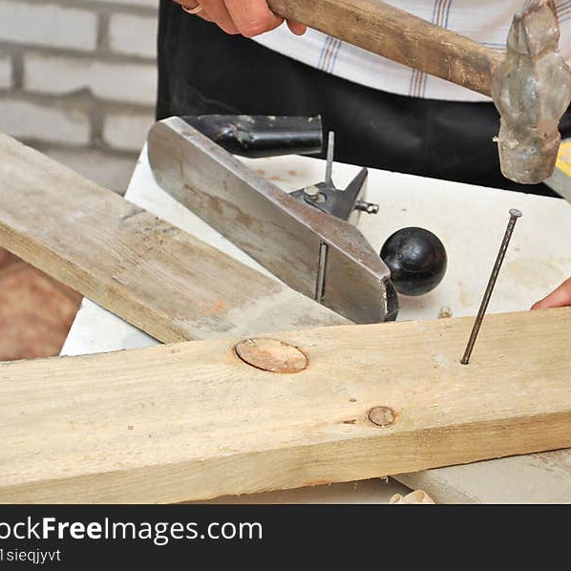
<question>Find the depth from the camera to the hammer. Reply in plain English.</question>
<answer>The depth is 99.2 centimetres.</answer>
